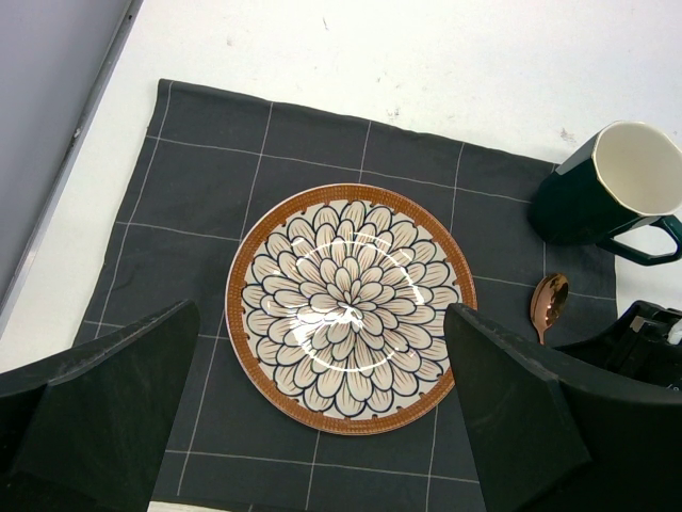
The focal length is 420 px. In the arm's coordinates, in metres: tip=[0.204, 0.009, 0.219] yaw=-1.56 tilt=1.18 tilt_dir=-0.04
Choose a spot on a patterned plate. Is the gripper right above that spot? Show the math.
Patterned plate: at (346, 276)
Where the gripper would land: (297, 354)
Offset right in the image ≈ 0.041 m
Offset up in the image ≈ 0.068 m
Image right, in the arm's axes = (cos(yaw), sin(yaw)) = (cos(-1.56), sin(-1.56)) = (0.011, -1.000)
Image up, in the arm's axes = (-sin(yaw), cos(yaw)) = (1.000, 0.011)
Move = offset right × image right + offset up × image up = 0.041 × (0.011, -1.000) + 0.068 × (1.000, 0.011) = (0.068, -0.040) m
New position = tip + move = (0.204, 0.009) + (0.068, -0.040) = (0.272, -0.031) m
Length of the move = √(0.068² + (-0.040)²) = 0.079 m
Lined up (within 0.02 m)? 0.079 ≥ 0.02, so no
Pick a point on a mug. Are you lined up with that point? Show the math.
Mug: at (623, 181)
Where the gripper would land: (297, 354)
Offset right in the image ≈ 0.261 m
Offset up in the image ≈ 0.138 m
Image right, in the arm's axes = (cos(yaw), sin(yaw)) = (cos(-1.56), sin(-1.56)) = (0.011, -1.000)
Image up, in the arm's axes = (-sin(yaw), cos(yaw)) = (1.000, 0.011)
Move = offset right × image right + offset up × image up = 0.261 × (0.011, -1.000) + 0.138 × (1.000, 0.011) = (0.141, -0.259) m
New position = tip + move = (0.204, 0.009) + (0.141, -0.259) = (0.345, -0.250) m
Length of the move = √(0.141² + (-0.259)²) = 0.295 m
Lined up (within 0.02 m)? 0.295 ≥ 0.02, so no
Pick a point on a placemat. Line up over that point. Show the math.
Placemat: at (224, 155)
Where the gripper would land: (297, 354)
Offset right in the image ≈ -0.076 m
Offset up in the image ≈ 0.183 m
Image right, in the arm's axes = (cos(yaw), sin(yaw)) = (cos(-1.56), sin(-1.56)) = (0.011, -1.000)
Image up, in the arm's axes = (-sin(yaw), cos(yaw)) = (1.000, 0.011)
Move = offset right × image right + offset up × image up = -0.076 × (0.011, -1.000) + 0.183 × (1.000, 0.011) = (0.182, 0.078) m
New position = tip + move = (0.204, 0.009) + (0.182, 0.078) = (0.386, 0.087) m
Length of the move = √(0.182² + 0.078²) = 0.198 m
Lined up before moving (within 0.02 m)? 0.198 ≥ 0.02, so no
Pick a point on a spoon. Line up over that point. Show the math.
Spoon: at (550, 293)
Where the gripper would land: (297, 354)
Offset right in the image ≈ 0.225 m
Offset up in the image ≈ 0.057 m
Image right, in the arm's axes = (cos(yaw), sin(yaw)) = (cos(-1.56), sin(-1.56)) = (0.011, -1.000)
Image up, in the arm's axes = (-sin(yaw), cos(yaw)) = (1.000, 0.011)
Move = offset right × image right + offset up × image up = 0.225 × (0.011, -1.000) + 0.057 × (1.000, 0.011) = (0.059, -0.224) m
New position = tip + move = (0.204, 0.009) + (0.059, -0.224) = (0.263, -0.215) m
Length of the move = √(0.059² + (-0.224)²) = 0.232 m
Lined up before moving (within 0.02 m)? 0.232 ≥ 0.02, so no
